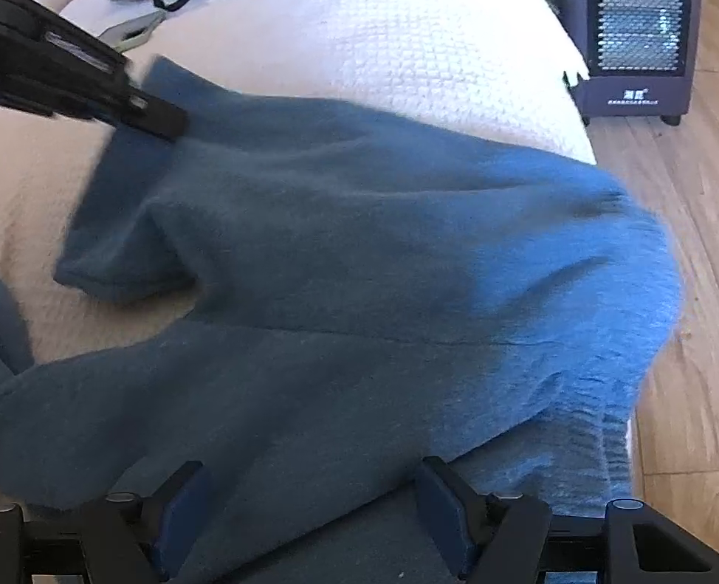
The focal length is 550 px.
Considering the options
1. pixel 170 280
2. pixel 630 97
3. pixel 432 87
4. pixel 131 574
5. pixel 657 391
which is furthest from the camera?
pixel 630 97

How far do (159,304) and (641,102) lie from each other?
920 mm

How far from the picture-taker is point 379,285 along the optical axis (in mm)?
190

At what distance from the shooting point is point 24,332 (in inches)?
9.95

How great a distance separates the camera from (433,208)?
0.661 ft

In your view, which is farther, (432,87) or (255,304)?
(432,87)

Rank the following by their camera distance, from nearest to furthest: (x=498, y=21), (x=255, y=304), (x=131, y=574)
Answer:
(x=131, y=574) < (x=255, y=304) < (x=498, y=21)

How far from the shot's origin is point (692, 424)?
0.534m

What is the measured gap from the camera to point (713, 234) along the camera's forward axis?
70.2cm

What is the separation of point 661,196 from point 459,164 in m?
0.701

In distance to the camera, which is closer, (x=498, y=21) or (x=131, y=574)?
(x=131, y=574)

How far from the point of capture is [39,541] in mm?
72

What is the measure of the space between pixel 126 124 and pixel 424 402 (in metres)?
0.182

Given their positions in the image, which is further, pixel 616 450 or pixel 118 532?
pixel 616 450

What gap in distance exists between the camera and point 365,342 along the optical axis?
183 mm

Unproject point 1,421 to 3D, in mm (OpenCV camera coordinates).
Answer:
(-144, 50, 184)

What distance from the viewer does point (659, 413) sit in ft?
1.816

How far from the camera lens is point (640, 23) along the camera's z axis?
0.741 m

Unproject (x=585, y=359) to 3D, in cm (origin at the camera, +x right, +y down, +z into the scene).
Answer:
(7.8, 2.2, 17.8)

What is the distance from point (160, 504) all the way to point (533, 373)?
127mm

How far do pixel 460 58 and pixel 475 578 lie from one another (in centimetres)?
31.0

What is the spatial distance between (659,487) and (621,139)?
24.26 inches

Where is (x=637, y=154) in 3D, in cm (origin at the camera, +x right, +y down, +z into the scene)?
(47.6, -24.1, 83.8)
